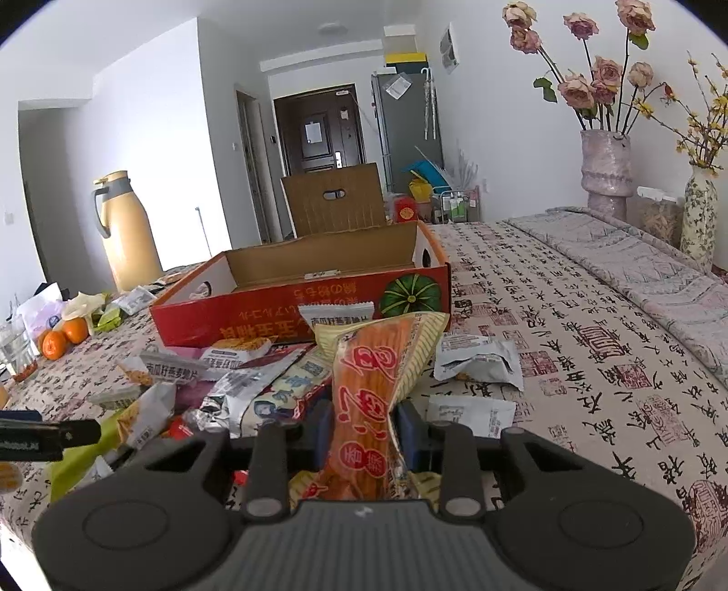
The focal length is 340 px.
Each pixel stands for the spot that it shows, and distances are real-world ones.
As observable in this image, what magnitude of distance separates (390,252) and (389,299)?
222mm

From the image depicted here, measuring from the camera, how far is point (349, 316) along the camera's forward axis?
0.887ft

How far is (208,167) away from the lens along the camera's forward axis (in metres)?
2.44

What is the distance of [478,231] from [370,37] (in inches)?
167.06

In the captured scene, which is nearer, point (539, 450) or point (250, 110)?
point (539, 450)

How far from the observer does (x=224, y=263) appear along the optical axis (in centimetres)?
51.8

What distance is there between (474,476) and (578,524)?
2.7 centimetres

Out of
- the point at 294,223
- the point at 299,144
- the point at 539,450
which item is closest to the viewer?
the point at 539,450

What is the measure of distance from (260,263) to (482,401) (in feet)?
1.40

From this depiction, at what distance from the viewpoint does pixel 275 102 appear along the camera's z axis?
3.94 meters

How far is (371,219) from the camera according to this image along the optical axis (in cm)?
131.3

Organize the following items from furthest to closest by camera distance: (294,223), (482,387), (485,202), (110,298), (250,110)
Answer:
(250,110) → (485,202) → (294,223) → (110,298) → (482,387)

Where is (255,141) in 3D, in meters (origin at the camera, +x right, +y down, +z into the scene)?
(-1.350, -2.296, 3.561)

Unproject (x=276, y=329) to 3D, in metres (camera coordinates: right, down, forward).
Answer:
(-0.088, 0.001, 0.329)

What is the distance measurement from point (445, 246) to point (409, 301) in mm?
343

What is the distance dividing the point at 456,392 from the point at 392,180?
3.06 m

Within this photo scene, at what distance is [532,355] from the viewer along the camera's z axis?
0.27 meters

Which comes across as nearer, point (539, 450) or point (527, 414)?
point (539, 450)

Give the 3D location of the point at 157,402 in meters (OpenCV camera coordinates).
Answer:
(-0.144, 0.051, 0.199)

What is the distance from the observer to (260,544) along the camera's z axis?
0.147 ft

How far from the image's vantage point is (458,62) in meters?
1.65

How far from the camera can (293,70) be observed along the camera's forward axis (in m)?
3.66

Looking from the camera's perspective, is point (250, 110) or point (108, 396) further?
point (250, 110)
